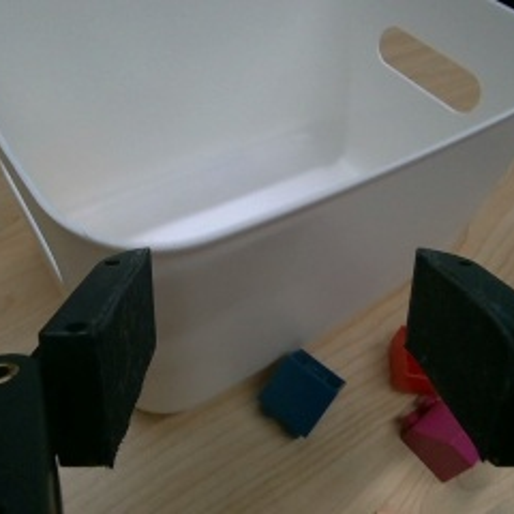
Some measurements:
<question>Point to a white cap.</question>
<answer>No white cap in view</answer>
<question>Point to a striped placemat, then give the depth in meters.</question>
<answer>Not visible</answer>
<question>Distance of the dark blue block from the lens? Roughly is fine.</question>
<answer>Roughly 0.23m</answer>
